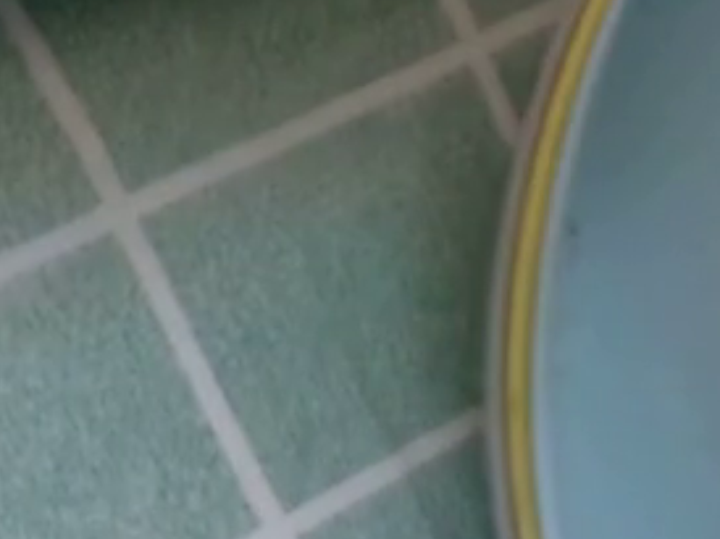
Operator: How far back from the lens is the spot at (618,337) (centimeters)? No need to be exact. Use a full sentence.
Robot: From the lens, the spot at (618,337) is about 21 cm away.
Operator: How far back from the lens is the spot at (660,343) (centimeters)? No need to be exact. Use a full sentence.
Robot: From the lens, the spot at (660,343) is about 22 cm away.
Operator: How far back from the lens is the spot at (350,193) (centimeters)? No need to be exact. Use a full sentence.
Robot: From the lens, the spot at (350,193) is about 22 cm away.
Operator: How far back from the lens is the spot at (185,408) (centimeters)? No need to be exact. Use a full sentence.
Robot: From the lens, the spot at (185,408) is about 20 cm away.
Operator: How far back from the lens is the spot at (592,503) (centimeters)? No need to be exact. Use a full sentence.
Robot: From the lens, the spot at (592,503) is about 21 cm away.
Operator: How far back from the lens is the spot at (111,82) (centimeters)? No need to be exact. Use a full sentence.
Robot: From the lens, the spot at (111,82) is about 21 cm away.
